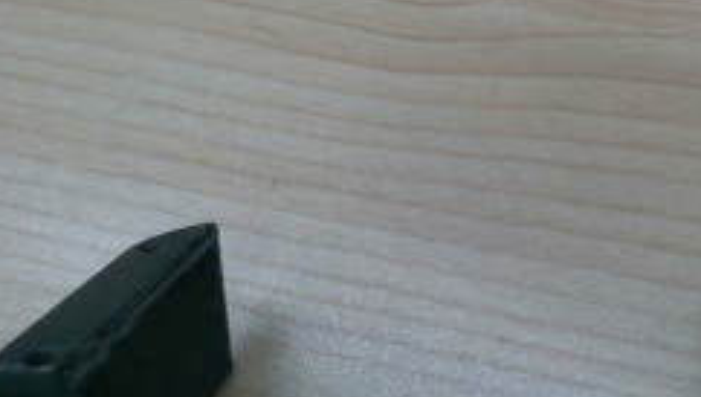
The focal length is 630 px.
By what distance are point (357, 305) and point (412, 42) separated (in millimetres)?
58

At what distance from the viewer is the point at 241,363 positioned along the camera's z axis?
104 mm

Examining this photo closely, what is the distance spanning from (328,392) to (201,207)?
42mm

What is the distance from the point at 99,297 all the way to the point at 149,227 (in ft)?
0.154

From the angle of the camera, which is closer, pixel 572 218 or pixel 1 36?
pixel 572 218

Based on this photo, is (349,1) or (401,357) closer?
(401,357)

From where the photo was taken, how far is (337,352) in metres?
0.102

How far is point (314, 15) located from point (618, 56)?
6.4cm

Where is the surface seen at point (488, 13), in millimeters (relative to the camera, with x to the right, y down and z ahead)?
(29, -39, 132)

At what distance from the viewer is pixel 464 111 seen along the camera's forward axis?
0.395 ft

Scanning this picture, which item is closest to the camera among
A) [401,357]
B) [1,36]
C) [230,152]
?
[401,357]

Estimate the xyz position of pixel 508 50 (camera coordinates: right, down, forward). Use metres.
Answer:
(0.032, -0.030, 0.126)

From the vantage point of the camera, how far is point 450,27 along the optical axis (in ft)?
0.431

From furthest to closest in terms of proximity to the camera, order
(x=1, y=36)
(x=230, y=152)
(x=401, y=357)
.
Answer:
(x=1, y=36) > (x=230, y=152) > (x=401, y=357)

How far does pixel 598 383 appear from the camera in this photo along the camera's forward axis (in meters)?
0.093

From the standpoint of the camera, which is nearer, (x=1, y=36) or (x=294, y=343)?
(x=294, y=343)

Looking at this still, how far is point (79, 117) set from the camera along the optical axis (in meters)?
0.134

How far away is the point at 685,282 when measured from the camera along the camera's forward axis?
9.8 centimetres

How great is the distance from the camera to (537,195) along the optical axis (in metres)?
0.110

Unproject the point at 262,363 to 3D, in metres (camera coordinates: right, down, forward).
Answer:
(-0.014, 0.026, 0.103)

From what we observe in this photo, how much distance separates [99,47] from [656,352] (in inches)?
4.92

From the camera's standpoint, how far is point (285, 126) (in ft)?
0.411

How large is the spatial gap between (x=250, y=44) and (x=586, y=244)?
0.080m
